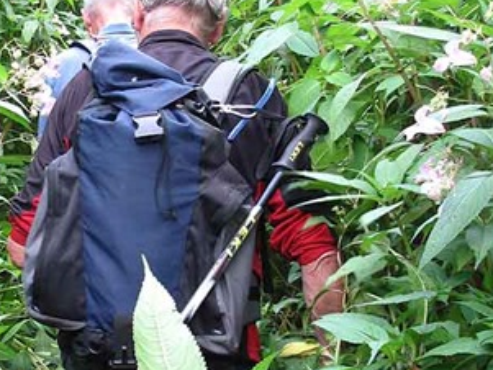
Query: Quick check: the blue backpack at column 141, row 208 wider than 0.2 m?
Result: yes
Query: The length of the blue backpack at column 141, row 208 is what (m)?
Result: 0.55
